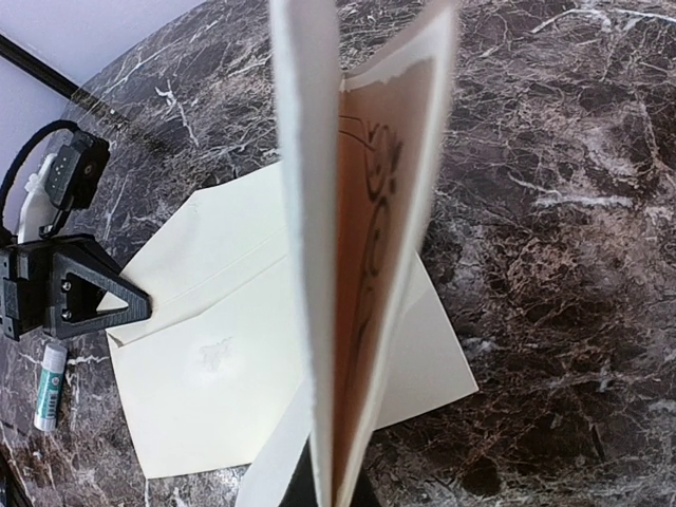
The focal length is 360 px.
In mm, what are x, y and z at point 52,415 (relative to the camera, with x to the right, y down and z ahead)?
(-273, 159, 261)

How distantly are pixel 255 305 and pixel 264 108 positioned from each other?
5.68 inches

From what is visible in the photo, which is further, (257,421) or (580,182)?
(257,421)

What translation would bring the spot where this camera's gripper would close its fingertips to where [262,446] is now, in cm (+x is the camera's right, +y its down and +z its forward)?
(-3.4, 4.7, 7.3)

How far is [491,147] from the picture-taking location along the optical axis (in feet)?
0.522

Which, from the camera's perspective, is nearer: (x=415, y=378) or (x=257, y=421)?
(x=415, y=378)

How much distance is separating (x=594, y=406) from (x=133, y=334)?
27.1 centimetres

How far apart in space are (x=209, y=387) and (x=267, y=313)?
0.190 feet

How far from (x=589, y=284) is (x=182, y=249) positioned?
230 millimetres

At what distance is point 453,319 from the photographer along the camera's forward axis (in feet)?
0.475

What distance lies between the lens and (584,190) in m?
0.132

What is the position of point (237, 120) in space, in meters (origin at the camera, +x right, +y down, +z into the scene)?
(-0.069, -0.101, 0.256)

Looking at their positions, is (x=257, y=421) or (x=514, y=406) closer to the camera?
(x=514, y=406)

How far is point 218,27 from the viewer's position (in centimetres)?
34.1

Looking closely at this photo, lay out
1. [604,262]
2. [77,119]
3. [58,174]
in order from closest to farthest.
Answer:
[604,262] → [58,174] → [77,119]

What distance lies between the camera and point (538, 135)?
0.149 meters

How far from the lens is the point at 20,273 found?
0.563 feet

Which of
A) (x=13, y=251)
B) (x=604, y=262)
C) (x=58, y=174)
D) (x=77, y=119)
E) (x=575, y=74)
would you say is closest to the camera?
(x=604, y=262)

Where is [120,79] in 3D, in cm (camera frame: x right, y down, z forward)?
(-31.9, -26.9, 45.0)

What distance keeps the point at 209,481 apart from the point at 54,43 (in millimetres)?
822

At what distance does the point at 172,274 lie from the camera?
0.223m

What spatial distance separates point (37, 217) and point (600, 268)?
0.328 m

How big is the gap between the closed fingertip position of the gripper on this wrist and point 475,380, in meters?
0.071

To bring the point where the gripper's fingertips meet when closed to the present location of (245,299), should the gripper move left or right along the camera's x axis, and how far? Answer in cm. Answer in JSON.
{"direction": "left", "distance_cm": 4.7}

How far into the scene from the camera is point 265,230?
0.678 ft

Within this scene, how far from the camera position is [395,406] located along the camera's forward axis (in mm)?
144

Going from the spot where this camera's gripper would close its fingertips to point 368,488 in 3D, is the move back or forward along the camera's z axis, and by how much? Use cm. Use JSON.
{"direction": "back", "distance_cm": 3.0}
